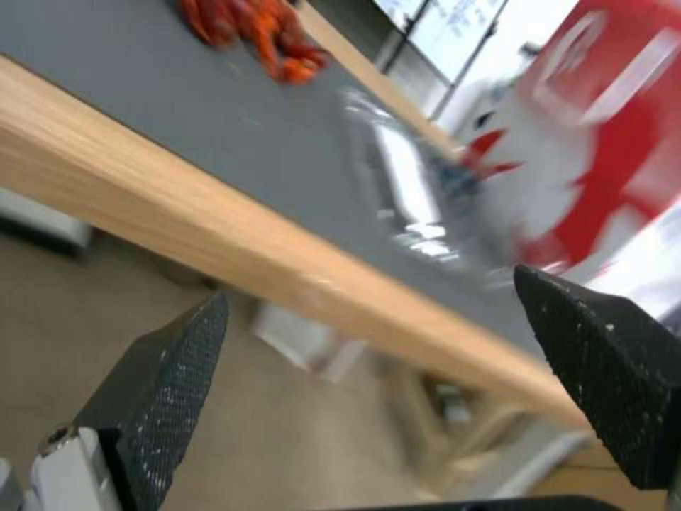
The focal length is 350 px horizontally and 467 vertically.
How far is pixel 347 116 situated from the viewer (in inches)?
15.84

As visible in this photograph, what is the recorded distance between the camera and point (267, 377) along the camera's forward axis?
1.15 m

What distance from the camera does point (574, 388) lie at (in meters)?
0.09

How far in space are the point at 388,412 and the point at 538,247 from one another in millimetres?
1104

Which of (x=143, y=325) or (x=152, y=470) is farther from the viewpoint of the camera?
(x=143, y=325)

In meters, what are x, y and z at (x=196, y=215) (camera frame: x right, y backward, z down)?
(-0.064, -0.156, -0.015)

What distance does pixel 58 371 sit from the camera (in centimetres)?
79.5

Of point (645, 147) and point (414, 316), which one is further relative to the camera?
point (645, 147)

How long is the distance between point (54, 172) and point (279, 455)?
40.74 inches

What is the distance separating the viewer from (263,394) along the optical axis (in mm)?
1113

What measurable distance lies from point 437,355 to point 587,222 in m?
0.31

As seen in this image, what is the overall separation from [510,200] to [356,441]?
96.5cm

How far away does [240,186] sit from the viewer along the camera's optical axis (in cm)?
18.8

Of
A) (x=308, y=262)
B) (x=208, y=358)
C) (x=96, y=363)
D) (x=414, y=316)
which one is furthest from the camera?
(x=96, y=363)

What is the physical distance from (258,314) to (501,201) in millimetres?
891

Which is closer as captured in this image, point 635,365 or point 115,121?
point 635,365

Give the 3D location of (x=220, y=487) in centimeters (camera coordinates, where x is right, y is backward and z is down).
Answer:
(-30.7, -90.1, 44.7)

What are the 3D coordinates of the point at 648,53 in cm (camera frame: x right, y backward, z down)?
(36.5, -40.0, -18.2)

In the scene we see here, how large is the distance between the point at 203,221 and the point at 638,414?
6.09 inches

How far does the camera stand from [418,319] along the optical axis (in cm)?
24.5

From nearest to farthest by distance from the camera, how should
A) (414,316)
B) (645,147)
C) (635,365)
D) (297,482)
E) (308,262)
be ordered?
(635,365) → (308,262) → (414,316) → (645,147) → (297,482)

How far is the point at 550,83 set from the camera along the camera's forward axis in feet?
1.61

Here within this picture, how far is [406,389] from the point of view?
4.562 ft
